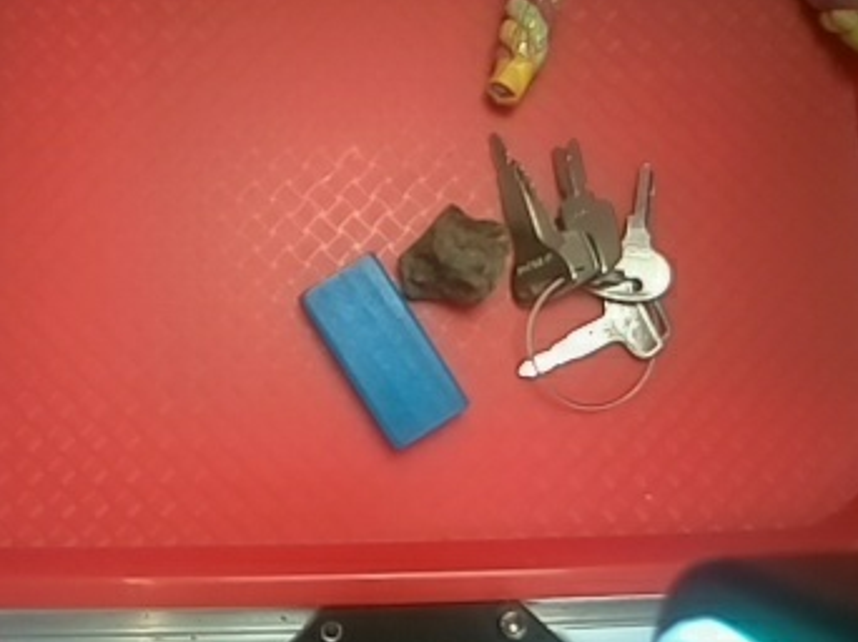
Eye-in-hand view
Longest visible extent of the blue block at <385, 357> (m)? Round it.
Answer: 0.06 metres.
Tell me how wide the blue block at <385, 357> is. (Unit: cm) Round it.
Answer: 3 centimetres.
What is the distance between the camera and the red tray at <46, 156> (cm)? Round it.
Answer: 29 centimetres.
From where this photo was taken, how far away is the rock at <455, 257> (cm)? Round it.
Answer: 26 centimetres.
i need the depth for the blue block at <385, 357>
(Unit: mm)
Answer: 274 millimetres.
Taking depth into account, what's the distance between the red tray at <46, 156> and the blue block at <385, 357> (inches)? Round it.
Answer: 6 inches.
